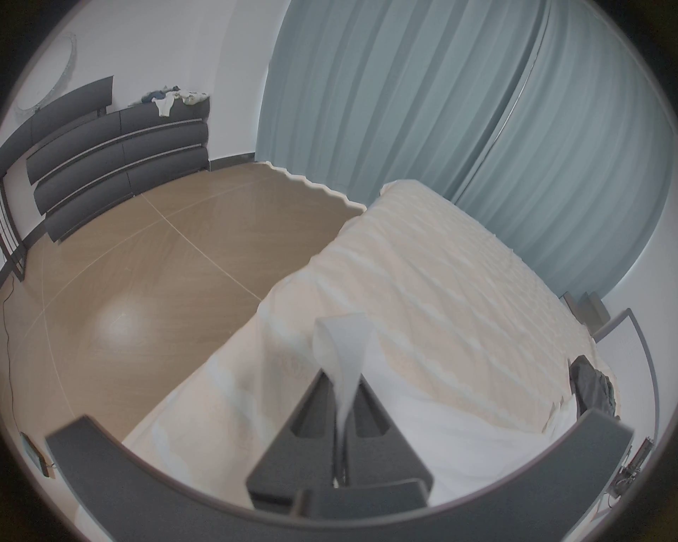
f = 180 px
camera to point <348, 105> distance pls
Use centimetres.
94.2 centimetres

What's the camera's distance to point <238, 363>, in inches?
5.4 inches

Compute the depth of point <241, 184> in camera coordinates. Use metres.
1.116 metres

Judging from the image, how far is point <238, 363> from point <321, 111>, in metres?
1.482 metres

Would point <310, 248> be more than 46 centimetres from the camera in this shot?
Yes

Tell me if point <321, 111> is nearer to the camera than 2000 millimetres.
Yes

